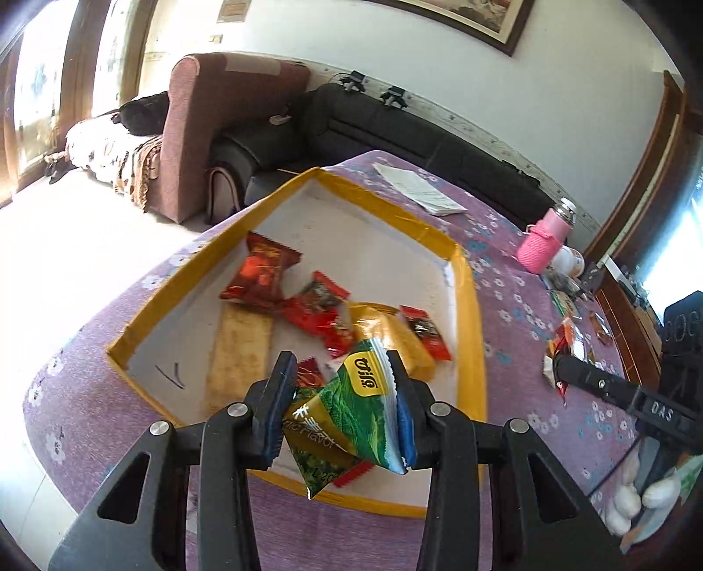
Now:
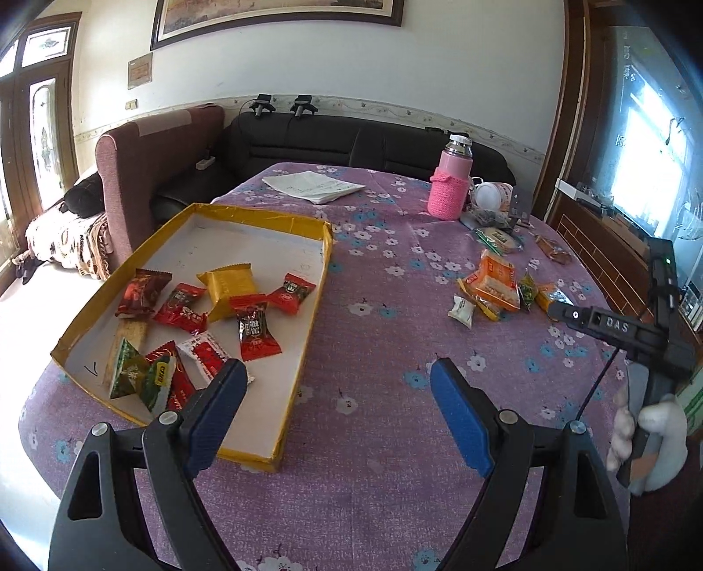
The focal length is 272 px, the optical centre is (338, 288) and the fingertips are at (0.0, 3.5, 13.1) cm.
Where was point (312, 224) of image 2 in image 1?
[443, 241]
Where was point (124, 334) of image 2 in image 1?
[237, 330]
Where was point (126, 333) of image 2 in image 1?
[240, 329]
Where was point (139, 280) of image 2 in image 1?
[268, 255]
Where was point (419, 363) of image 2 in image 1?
[524, 414]
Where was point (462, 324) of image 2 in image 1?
[549, 384]
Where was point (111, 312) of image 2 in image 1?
[208, 288]
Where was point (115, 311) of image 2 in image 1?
[220, 291]
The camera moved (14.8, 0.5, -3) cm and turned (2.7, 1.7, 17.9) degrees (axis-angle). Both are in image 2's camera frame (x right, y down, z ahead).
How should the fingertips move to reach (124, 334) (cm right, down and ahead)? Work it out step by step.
Same point in image 1: (237, 330)
Lens distortion: too large to triangulate
Depth by eye ≈ 19.8 cm
Right of the camera ≈ -20.4 cm
Down from the camera ≈ 4.4 cm
Offset = (right, down, depth) − fingertips = (-20.4, 4.4, 19.8) − (0.0, 3.5, 13.1) = (-20.4, 0.9, 6.7) cm
Would closing now pinch that exact spot? no
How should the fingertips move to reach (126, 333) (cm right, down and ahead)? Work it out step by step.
Same point in image 1: (240, 329)
Lens distortion: too large to triangulate
Depth by eye ≈ 20.0 cm
Right of the camera ≈ -20.4 cm
Down from the camera ≈ 4.3 cm
Offset = (right, down, depth) − fingertips = (-20.4, 4.3, 20.0) − (0.0, 3.5, 13.1) = (-20.4, 0.8, 6.9) cm
Would closing now pinch that exact spot? no
